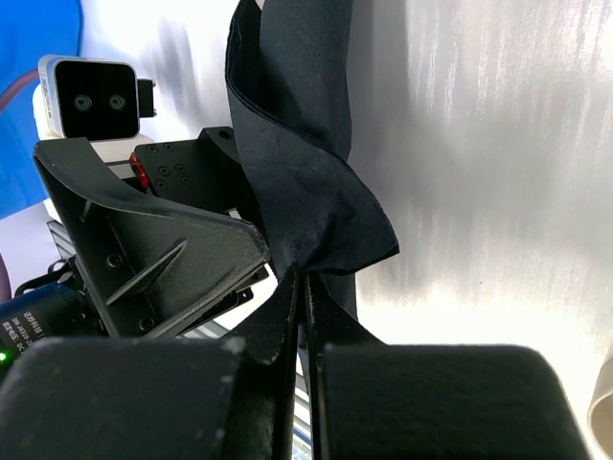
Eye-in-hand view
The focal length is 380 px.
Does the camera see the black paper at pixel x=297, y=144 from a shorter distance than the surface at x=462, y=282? yes
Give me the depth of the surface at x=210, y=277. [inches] That's 5.5 in.
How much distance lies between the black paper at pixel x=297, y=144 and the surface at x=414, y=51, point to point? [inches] approx 2.3 in
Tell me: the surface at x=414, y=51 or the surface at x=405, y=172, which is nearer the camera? The surface at x=414, y=51 is closest.
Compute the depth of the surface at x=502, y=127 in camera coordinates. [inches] About 5.3 in from the camera.
